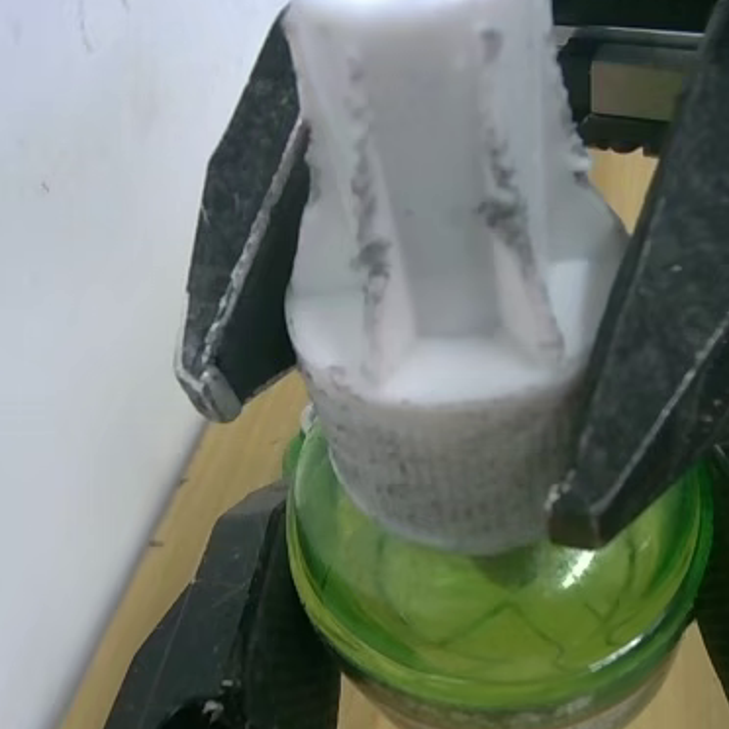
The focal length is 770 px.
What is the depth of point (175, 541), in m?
0.28
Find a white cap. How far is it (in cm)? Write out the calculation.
Position in the image: (459, 255)
Endpoints: (298, 251), (622, 251)
Size in the image = 622 - 298 = 324 px
Actual size: about 2.5 cm
Distance = focal length * actual size / size in the image = 770 * 2.5 / 324 = 5.9 cm
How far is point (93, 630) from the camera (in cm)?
26.6
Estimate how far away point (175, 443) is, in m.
0.32
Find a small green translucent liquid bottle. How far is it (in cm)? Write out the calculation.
Position in the image: (512, 657)
Endpoints: (296, 584), (684, 626)
Size in the image = sqrt((684 - 296)^2 + (626 - 584)^2) = 390 px
Actual size: about 3.7 cm
Distance = focal length * actual size / size in the image = 770 * 3.7 / 390 = 7.3 cm
